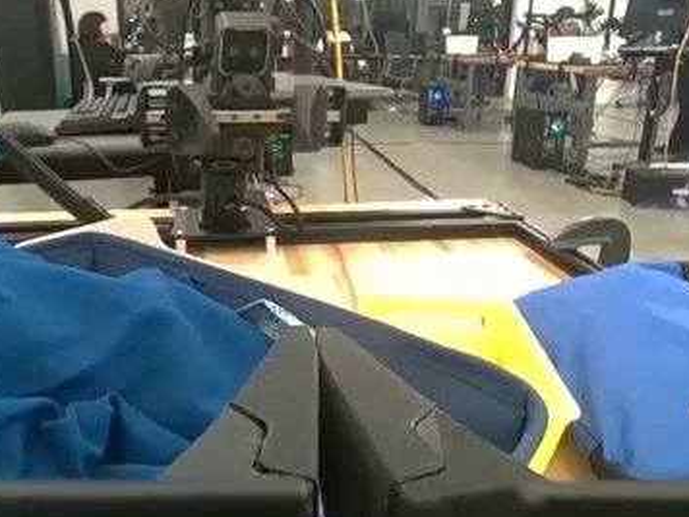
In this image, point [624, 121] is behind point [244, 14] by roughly 412.6 cm.
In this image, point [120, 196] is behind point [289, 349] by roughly 90.4 cm.
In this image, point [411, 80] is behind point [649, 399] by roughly 512.4 cm.
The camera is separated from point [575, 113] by 453.0 cm.
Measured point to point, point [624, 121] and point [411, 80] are 171.2 cm apart.
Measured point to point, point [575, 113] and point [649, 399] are 453.0 cm apart.
